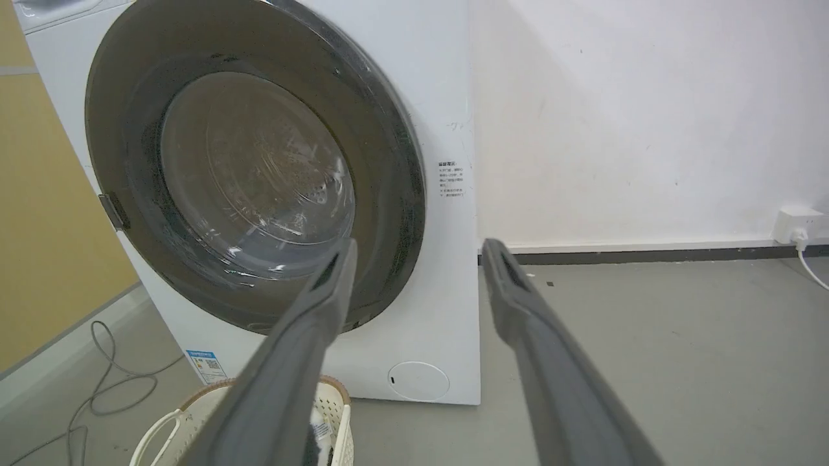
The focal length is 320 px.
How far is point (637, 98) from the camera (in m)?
0.762
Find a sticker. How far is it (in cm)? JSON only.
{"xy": [450, 172], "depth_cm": 39.1}
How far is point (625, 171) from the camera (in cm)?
84.6
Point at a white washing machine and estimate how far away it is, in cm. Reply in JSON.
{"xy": [266, 117], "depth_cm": 42.4}
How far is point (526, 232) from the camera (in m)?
0.966
